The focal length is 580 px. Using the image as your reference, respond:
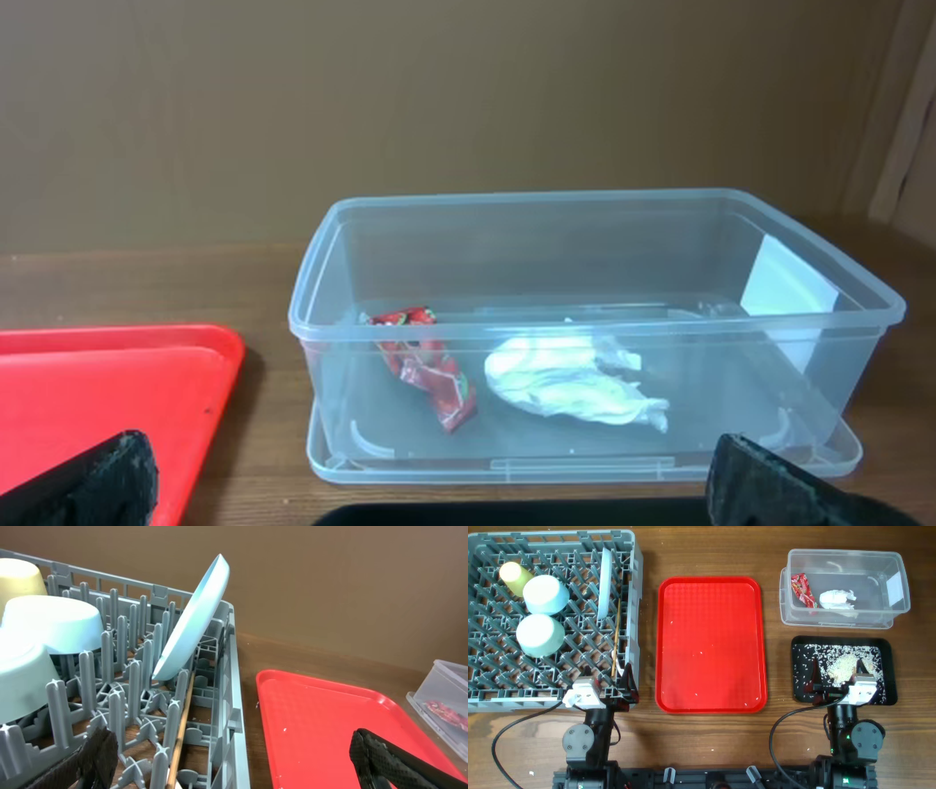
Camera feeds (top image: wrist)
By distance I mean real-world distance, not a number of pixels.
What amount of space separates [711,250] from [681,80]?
0.208 metres

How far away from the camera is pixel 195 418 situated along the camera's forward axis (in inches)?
14.64

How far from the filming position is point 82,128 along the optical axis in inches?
21.24

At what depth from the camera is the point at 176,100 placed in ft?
1.765

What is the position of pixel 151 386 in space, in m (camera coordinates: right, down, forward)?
(-0.226, 0.088, 0.398)

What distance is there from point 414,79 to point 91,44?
0.303 meters

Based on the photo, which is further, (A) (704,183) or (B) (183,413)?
(A) (704,183)

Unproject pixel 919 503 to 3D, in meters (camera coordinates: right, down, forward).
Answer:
(0.242, 0.129, 0.327)

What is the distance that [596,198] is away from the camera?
1.456 ft

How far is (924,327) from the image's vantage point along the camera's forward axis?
1.580 feet

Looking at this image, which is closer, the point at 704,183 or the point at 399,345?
the point at 399,345

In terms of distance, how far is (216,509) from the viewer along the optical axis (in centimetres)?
31.0

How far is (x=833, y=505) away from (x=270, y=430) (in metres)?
0.348

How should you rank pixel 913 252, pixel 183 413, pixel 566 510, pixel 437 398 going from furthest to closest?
1. pixel 913 252
2. pixel 183 413
3. pixel 437 398
4. pixel 566 510

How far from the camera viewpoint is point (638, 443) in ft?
1.107

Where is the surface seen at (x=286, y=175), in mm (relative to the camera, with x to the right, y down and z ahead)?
(-188, -91, 584)

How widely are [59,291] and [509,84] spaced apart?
0.476 meters

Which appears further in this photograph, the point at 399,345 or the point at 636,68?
the point at 636,68

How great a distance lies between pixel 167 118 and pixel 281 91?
0.117 meters

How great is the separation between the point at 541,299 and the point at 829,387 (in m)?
0.216

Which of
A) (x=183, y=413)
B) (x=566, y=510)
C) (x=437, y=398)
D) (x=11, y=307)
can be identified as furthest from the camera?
(x=11, y=307)

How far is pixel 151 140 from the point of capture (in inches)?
21.76

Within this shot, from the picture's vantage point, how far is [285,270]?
0.563 meters
